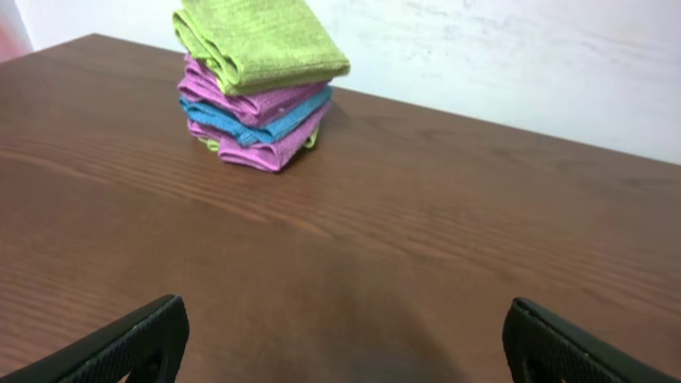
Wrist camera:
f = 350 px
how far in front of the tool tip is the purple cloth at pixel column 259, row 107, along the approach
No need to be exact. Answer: 26 cm
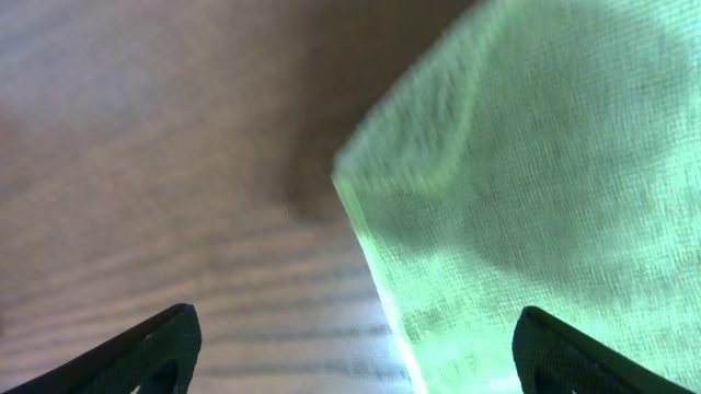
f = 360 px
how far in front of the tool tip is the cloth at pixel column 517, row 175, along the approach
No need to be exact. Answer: 3 cm
